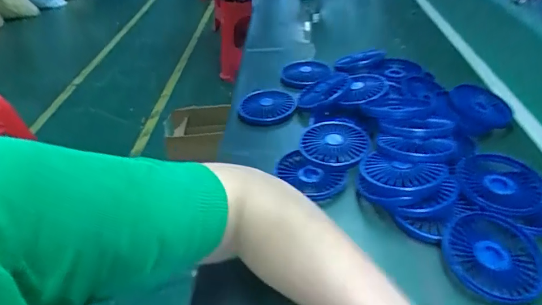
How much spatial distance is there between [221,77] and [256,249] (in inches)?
68.22

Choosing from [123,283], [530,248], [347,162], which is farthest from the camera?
[347,162]

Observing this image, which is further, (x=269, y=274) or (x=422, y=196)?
(x=422, y=196)

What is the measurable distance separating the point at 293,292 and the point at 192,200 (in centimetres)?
11.5

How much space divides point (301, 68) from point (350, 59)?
0.278 feet

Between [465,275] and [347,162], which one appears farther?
[347,162]

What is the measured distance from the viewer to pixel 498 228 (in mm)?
364

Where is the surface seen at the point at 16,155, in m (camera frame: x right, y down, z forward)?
(-0.132, 0.001, 0.200)

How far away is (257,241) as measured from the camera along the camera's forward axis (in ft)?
1.029

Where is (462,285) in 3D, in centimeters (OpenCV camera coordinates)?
(16.8, 11.7, 32.7)

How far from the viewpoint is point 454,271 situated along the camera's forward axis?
0.331 meters

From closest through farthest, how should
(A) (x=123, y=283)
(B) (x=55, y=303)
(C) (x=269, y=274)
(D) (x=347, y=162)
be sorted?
(B) (x=55, y=303)
(A) (x=123, y=283)
(C) (x=269, y=274)
(D) (x=347, y=162)

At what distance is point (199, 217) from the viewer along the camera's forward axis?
260 millimetres

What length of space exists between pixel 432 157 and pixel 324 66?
0.283m

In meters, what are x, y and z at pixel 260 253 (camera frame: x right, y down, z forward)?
(-0.009, 0.084, 0.314)

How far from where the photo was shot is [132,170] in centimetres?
24.9

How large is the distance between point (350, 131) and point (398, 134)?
6.8 centimetres

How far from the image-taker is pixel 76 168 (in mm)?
225

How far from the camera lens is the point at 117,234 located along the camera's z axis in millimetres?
233

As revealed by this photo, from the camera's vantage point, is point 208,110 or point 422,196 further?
point 208,110

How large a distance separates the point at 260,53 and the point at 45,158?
55.8 cm

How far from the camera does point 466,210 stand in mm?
376

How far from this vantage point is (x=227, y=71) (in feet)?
6.041
